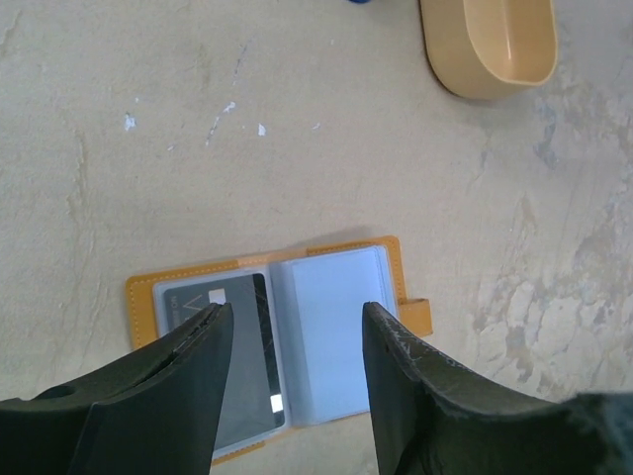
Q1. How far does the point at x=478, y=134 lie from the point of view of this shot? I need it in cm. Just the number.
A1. 33.5

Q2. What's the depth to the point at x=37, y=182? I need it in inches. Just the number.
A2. 7.6

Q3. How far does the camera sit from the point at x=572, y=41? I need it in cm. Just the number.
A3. 40.8

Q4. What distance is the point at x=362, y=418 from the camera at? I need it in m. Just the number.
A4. 0.269

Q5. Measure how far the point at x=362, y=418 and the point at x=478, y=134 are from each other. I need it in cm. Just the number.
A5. 22.9

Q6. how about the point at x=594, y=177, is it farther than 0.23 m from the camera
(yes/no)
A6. Yes.

